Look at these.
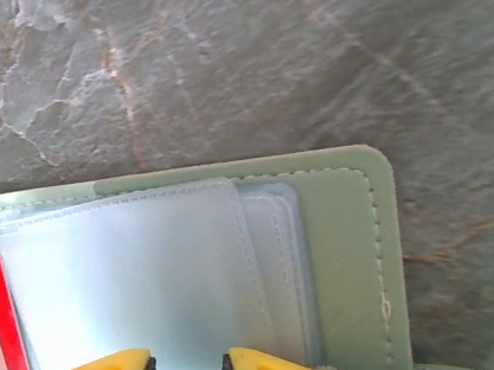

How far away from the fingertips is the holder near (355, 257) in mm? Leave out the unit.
40
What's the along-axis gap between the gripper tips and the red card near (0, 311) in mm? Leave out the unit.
22
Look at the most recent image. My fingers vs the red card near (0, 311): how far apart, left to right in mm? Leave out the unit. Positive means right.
-47
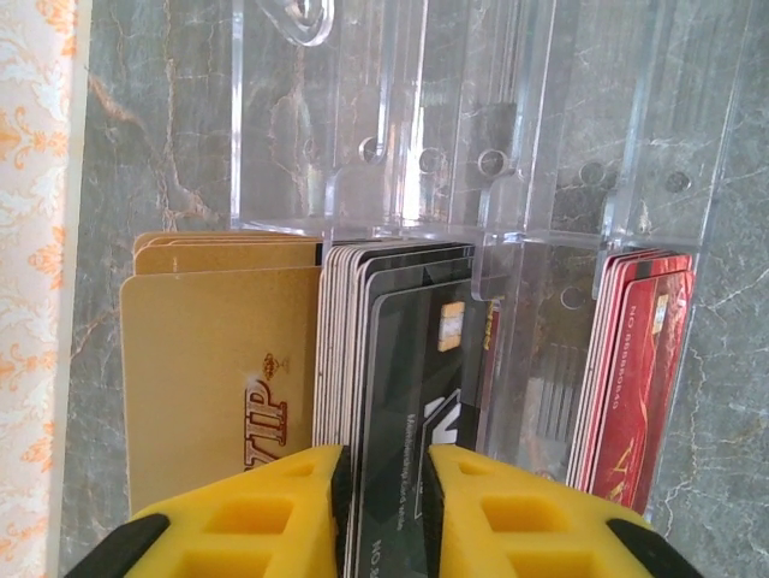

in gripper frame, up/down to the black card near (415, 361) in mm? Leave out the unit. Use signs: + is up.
15
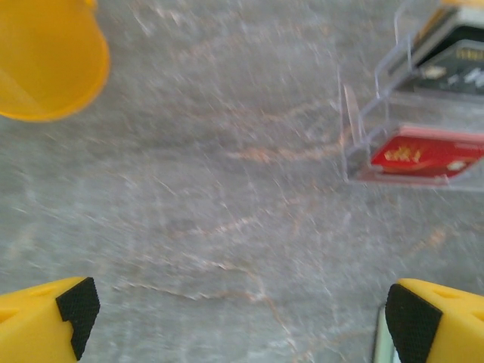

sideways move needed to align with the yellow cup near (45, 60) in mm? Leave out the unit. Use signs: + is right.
-101
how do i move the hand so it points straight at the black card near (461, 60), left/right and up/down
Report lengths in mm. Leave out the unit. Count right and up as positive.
(125, 61)
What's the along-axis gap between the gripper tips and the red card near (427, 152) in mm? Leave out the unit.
131
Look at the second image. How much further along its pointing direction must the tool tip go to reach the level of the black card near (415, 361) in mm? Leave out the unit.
14
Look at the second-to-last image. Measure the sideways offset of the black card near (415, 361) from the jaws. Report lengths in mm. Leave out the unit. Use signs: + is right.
6
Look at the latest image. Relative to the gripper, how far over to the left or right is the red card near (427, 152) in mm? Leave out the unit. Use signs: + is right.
131
